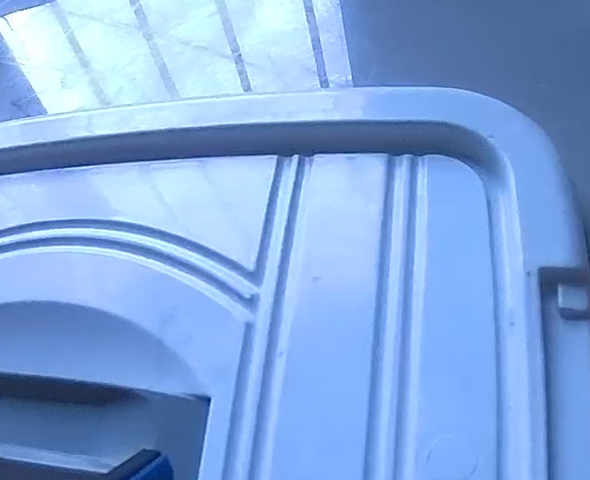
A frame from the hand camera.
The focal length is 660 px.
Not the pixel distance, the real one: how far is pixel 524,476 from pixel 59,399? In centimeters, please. About 12.0 centimeters.
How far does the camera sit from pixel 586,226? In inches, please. About 7.2 inches.
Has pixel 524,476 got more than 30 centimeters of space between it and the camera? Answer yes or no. No.
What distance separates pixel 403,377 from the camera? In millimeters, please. About 154 millimeters.
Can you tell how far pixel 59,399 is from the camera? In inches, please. About 6.5 inches.
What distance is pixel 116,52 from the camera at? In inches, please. About 11.3 inches.
